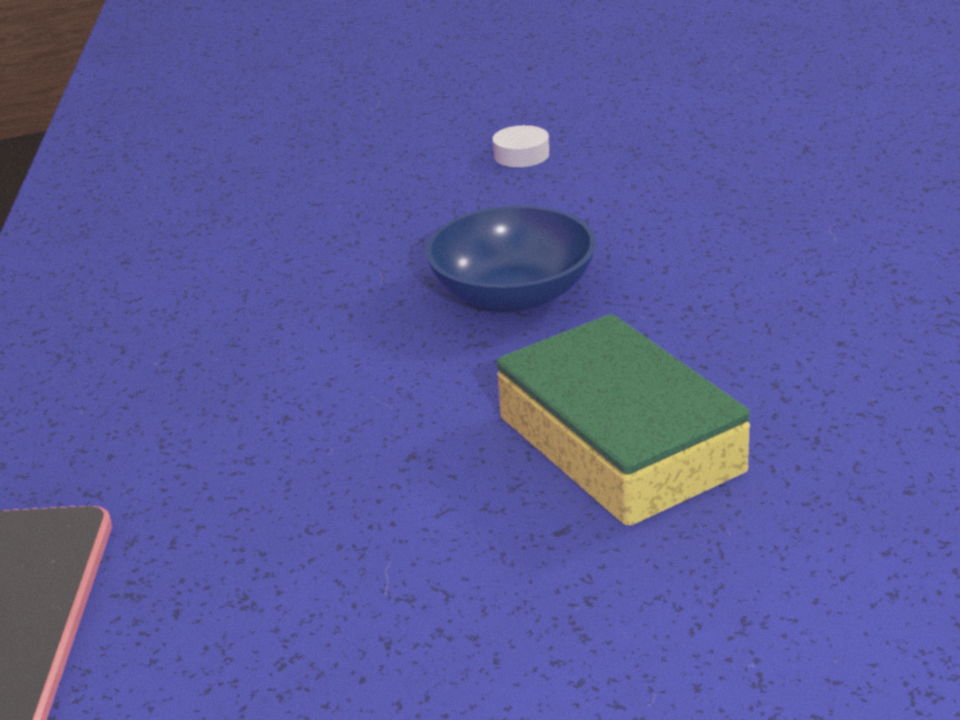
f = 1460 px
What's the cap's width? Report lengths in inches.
1.3

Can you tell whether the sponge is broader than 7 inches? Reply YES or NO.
NO.

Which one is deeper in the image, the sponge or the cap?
cap

